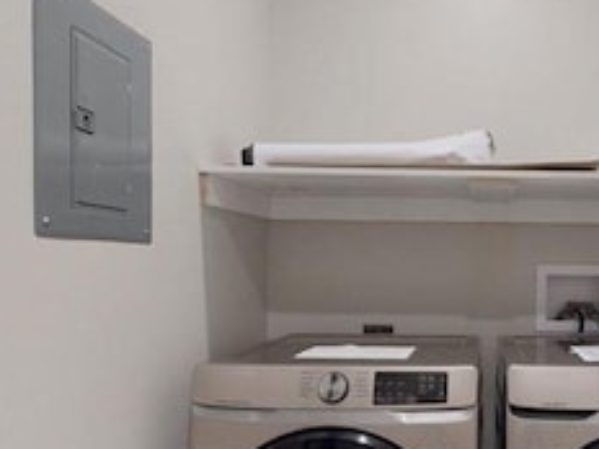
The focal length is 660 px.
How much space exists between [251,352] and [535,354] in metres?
0.72

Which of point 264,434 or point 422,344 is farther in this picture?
point 422,344

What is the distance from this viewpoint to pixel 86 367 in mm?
1223

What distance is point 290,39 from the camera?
7.14 ft

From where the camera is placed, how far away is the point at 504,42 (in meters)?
2.00

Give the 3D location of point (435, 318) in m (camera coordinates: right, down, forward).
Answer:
(0.43, 0.29, 2.01)

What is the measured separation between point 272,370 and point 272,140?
40.2 inches

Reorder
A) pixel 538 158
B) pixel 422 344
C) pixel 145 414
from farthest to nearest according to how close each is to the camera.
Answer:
pixel 538 158 → pixel 422 344 → pixel 145 414

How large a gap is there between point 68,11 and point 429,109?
44.5 inches

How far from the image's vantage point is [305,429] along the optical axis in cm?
127

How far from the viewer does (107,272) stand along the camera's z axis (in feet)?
4.24

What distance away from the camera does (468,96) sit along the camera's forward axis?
79.5 inches

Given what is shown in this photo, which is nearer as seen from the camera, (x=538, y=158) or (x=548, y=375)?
(x=548, y=375)

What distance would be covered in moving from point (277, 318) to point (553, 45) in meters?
1.21

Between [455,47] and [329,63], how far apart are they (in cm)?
39

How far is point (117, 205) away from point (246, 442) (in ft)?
1.61

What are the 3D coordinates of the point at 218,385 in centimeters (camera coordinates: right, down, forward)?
(-14, 31, 133)

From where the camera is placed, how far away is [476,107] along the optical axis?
201 centimetres

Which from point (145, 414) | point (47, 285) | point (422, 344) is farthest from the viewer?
point (422, 344)

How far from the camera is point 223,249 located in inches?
71.3

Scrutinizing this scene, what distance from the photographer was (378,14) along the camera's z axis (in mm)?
2106

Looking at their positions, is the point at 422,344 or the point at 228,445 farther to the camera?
the point at 422,344

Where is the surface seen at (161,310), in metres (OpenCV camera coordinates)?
(-0.26, 0.18, 1.49)
